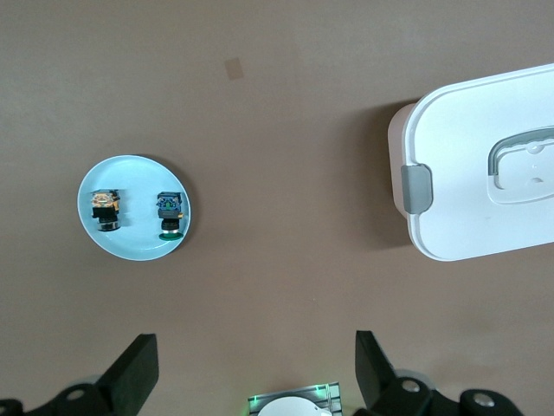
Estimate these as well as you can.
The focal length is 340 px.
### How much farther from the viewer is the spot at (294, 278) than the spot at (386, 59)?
0.104 metres

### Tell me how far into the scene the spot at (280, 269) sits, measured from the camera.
0.608 metres

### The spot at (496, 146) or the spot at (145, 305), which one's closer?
the spot at (496, 146)

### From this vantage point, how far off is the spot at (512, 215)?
0.427 metres

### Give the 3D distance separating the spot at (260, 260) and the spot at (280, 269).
0.041 metres

